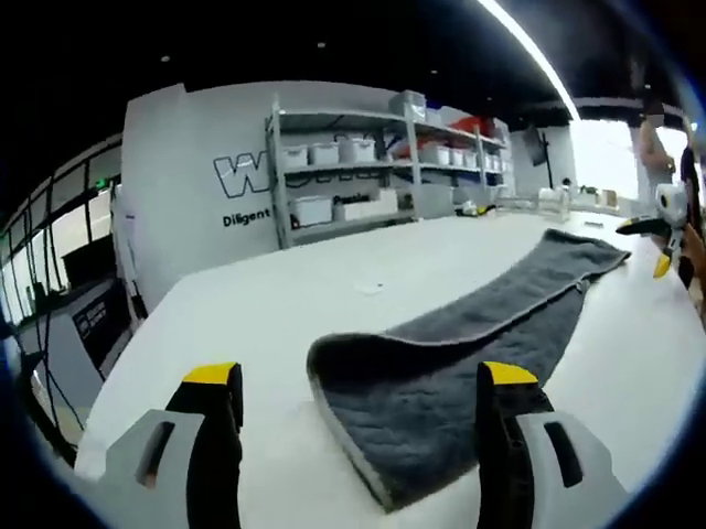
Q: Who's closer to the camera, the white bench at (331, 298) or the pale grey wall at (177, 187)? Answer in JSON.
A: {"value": "white bench"}
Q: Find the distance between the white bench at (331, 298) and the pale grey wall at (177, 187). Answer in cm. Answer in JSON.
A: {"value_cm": 241.6}
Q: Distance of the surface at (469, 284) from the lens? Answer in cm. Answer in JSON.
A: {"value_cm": 34.7}
